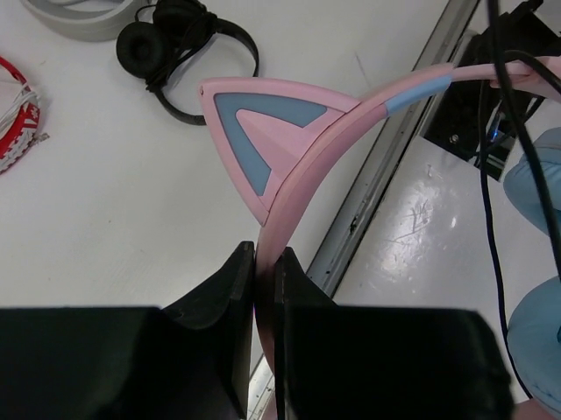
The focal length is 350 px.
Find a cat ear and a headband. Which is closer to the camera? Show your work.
Cat ear: pixel (264, 122), depth ≈ 11.1 cm
Headband: pixel (102, 25), depth ≈ 44.8 cm
Depths: 11.1 < 44.8
Closer: cat ear
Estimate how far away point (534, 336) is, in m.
0.157
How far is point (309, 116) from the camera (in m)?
0.110
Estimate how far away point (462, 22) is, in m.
0.526
